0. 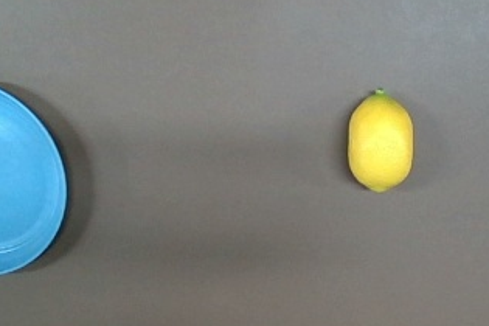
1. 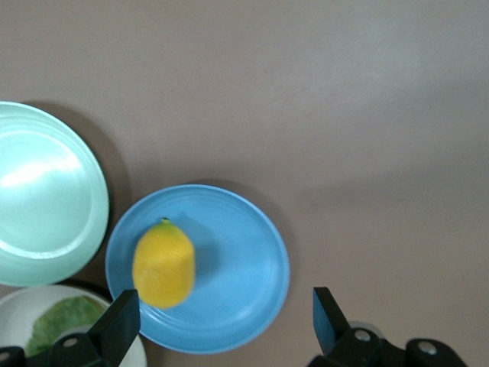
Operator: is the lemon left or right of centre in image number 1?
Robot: Left.
